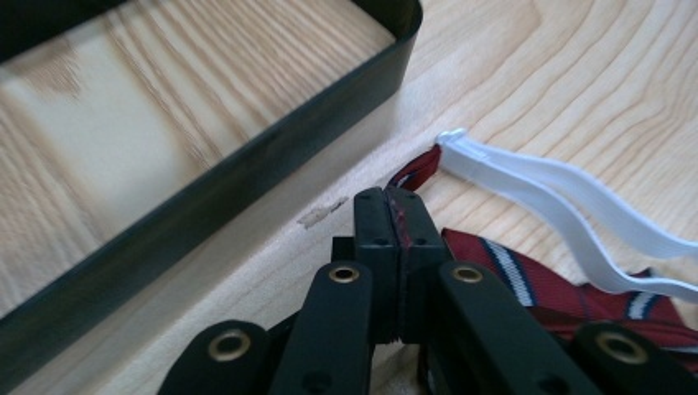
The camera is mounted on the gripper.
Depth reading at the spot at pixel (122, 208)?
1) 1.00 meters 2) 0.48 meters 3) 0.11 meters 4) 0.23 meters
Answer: 3) 0.11 meters
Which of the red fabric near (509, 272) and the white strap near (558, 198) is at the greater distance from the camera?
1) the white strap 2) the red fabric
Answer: 1) the white strap
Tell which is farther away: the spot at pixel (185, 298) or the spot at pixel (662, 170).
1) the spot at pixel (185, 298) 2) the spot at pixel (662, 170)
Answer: 2) the spot at pixel (662, 170)
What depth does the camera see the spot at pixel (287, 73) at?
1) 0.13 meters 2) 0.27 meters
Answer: 1) 0.13 meters
